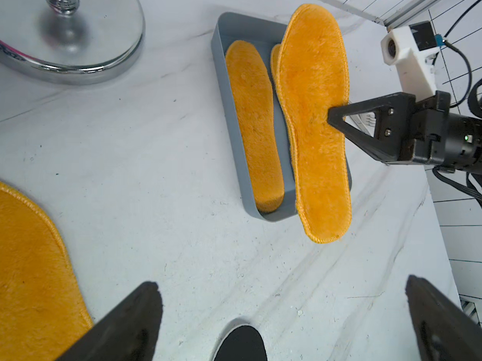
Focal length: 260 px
In the wrist cam view, is the fuzzy orange insole at (311,77) up or down from where the gripper points, and by how much?
A. up by 24 millimetres B. down by 24 millimetres
A. up by 24 millimetres
Is the fuzzy orange insole at (311,77) sitting left or right of the fingertips?
A. left B. right
B. right
How far forward is the fuzzy orange insole at (311,77), measured from the fingertips along where the gripper points?
A. 142 millimetres B. 205 millimetres
B. 205 millimetres
